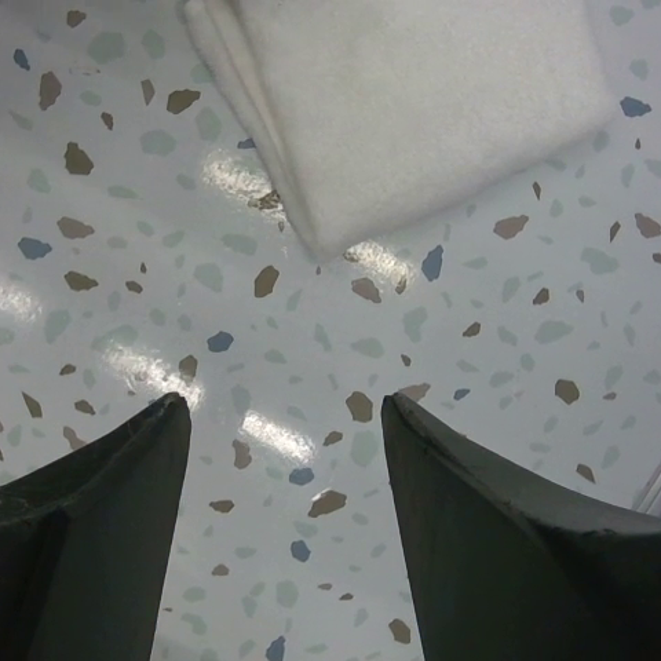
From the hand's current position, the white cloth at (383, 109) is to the right.
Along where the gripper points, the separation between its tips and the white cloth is nineteen centimetres.
